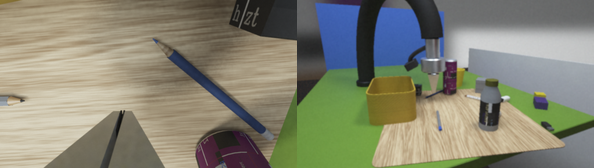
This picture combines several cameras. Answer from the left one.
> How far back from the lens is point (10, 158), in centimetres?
16.8 cm.
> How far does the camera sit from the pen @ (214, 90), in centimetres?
Looks like 12.4 cm.
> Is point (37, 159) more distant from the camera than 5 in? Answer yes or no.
Yes.
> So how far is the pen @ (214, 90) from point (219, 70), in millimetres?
That's roughly 14 mm.
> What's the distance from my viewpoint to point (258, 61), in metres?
Roughly 0.121 m.
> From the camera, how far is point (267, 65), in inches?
The depth is 4.8 in.
